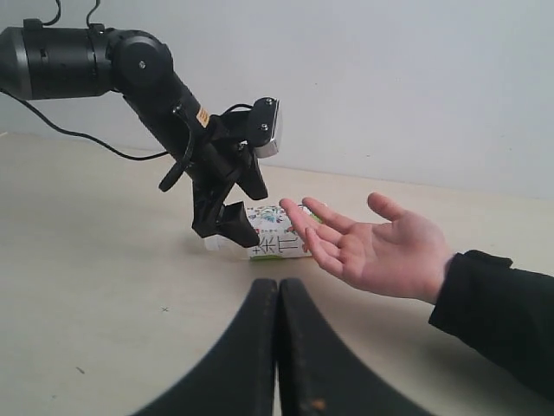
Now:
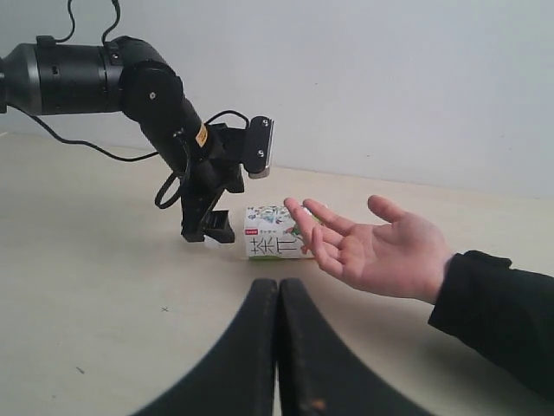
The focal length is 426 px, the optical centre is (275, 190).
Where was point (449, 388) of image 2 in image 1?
[449, 388]
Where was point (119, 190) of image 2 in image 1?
[118, 190]
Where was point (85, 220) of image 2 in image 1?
[84, 220]
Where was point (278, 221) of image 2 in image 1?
[278, 220]
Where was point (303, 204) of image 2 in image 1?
[302, 203]
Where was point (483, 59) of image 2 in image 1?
[483, 59]
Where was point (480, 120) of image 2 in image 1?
[480, 119]
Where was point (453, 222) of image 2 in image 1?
[452, 222]
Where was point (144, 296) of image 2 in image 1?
[144, 297]
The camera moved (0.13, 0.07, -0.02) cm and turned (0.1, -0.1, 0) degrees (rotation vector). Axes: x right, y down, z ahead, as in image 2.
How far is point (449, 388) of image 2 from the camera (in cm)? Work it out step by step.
Match in image 1: (449, 388)
Lens distortion: small
Without the rotation = (449, 388) rotated by (-0.1, 0.1, 0) degrees = (450, 389)
Parallax in x = 450 - 449 = 1 px, too small to triangulate
Estimated depth ≈ 41.0 cm
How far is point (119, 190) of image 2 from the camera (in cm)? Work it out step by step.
Match in image 1: (118, 190)
Lens distortion: small
Without the rotation = (118, 190) rotated by (-0.1, 0.1, 0) degrees = (119, 191)
Parallax in y = 191 - 190 = 1 px, too small to triangulate
Estimated depth ≈ 74.9 cm
